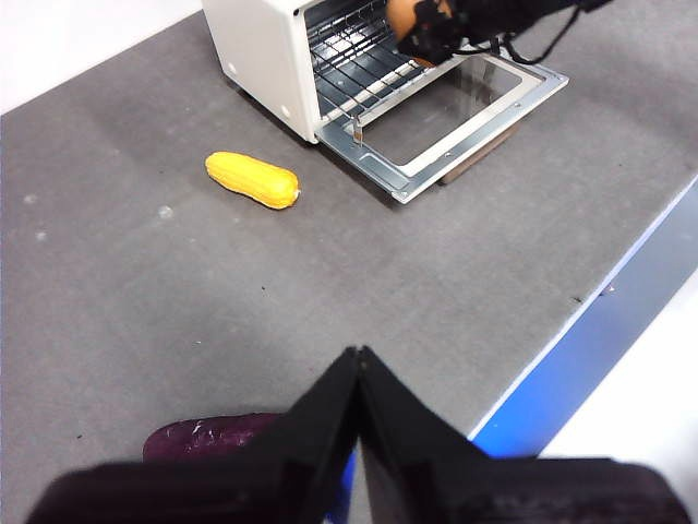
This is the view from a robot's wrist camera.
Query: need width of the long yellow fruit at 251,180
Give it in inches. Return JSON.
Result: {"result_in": 1.8}
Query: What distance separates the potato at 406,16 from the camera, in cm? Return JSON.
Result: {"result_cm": 49.5}
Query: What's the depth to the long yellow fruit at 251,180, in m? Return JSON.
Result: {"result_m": 0.578}
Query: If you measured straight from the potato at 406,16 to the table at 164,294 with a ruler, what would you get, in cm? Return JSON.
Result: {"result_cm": 38.3}
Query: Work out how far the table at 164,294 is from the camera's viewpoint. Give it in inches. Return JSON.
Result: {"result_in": 21.3}
